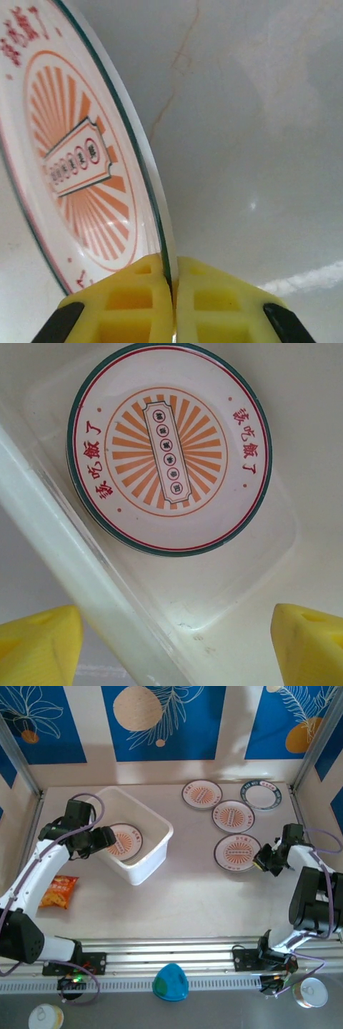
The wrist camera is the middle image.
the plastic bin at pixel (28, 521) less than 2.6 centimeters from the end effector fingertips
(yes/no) no
